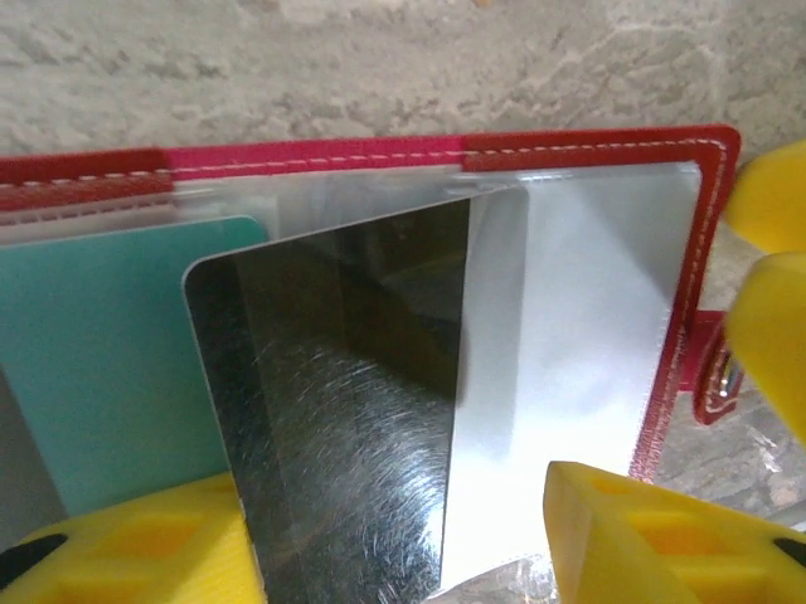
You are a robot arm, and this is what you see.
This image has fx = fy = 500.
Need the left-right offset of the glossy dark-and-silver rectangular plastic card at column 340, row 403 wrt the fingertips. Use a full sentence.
The off-center distance of the glossy dark-and-silver rectangular plastic card at column 340, row 403 from the gripper centerline is 0.011 meters left.

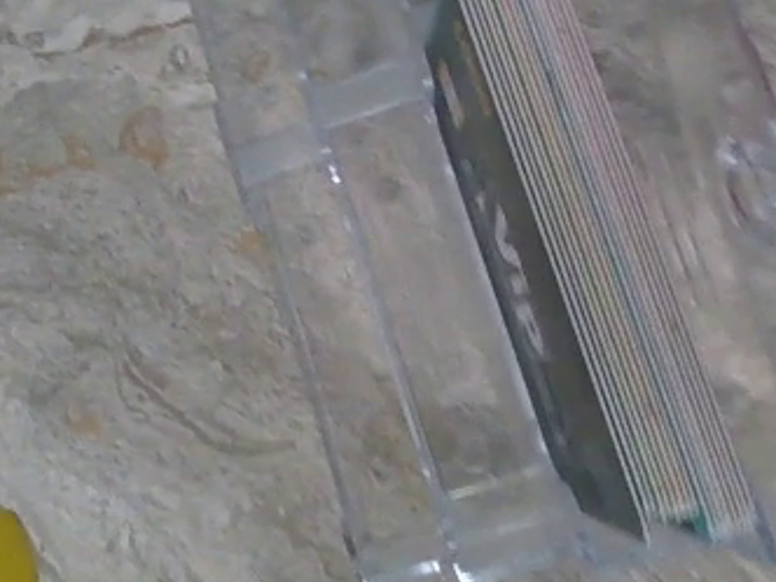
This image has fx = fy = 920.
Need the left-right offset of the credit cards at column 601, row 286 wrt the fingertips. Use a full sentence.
The off-center distance of the credit cards at column 601, row 286 from the gripper centerline is 0.015 meters right.

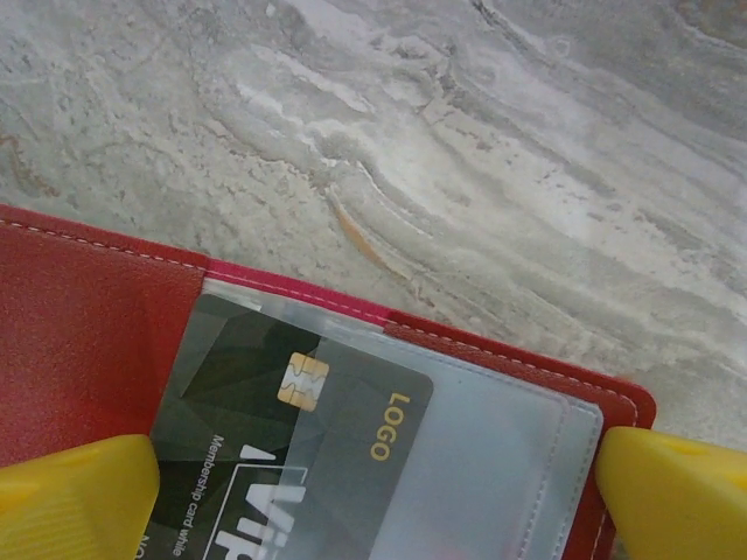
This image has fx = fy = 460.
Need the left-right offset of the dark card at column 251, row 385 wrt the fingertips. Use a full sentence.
The off-center distance of the dark card at column 251, row 385 from the gripper centerline is 0.027 meters left.

